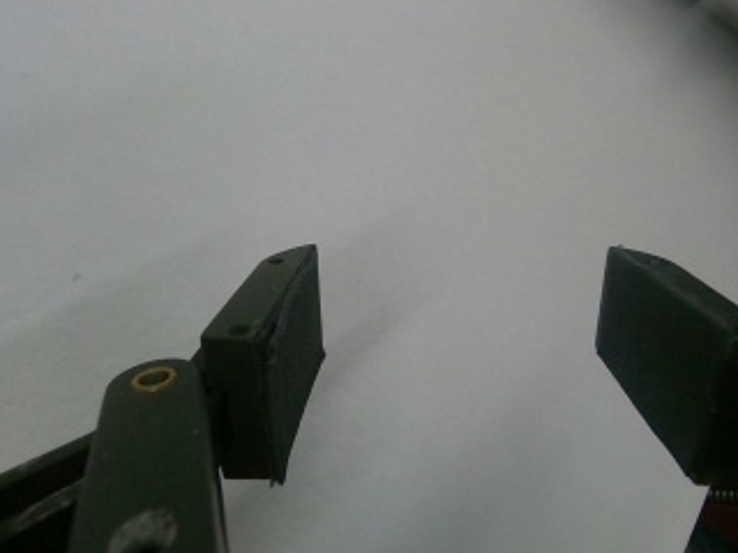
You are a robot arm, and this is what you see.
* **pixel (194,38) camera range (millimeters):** 178
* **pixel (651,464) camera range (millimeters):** 166
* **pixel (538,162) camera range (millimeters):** 207
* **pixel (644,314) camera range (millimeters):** 87
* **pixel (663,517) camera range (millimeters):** 159
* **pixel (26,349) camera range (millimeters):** 127
